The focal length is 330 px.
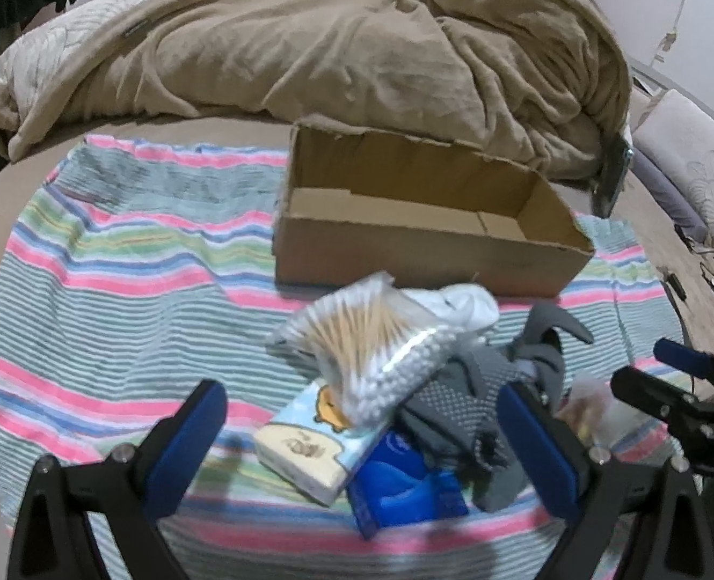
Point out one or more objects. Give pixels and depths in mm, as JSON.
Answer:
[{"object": "plush beige blanket", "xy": [362, 53], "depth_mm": 375}]

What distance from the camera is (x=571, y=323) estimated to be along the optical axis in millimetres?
166

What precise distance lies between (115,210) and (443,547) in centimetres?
37.6

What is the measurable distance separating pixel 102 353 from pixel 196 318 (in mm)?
84

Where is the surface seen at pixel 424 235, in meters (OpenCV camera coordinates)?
(0.041, -0.033, 0.193)

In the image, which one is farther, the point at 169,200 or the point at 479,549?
the point at 169,200

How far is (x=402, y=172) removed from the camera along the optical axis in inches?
11.38

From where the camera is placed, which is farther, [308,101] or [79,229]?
[308,101]

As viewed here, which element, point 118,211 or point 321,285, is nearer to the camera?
point 321,285

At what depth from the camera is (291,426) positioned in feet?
0.463

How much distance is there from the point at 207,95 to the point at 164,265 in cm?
32.0

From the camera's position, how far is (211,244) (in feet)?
0.828

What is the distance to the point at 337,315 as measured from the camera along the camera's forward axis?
0.164 meters

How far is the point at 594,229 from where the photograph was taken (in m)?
0.402

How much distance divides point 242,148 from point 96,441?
29.8 centimetres

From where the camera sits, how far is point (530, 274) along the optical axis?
0.236 meters

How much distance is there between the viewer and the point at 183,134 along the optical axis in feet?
1.215

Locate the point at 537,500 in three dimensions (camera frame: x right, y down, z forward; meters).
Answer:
(0.121, 0.141, 0.162)
